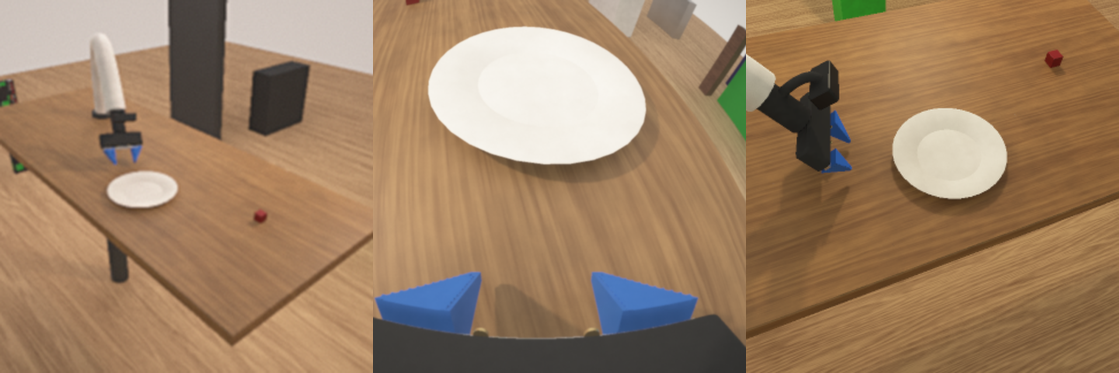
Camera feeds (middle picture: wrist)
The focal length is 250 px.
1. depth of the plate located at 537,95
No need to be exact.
19 cm or so.
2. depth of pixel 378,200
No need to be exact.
13 cm or so.
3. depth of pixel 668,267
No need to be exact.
15 cm or so.
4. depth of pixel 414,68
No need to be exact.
20 cm or so.
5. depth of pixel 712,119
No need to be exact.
173 cm or so.
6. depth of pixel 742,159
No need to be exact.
158 cm or so.
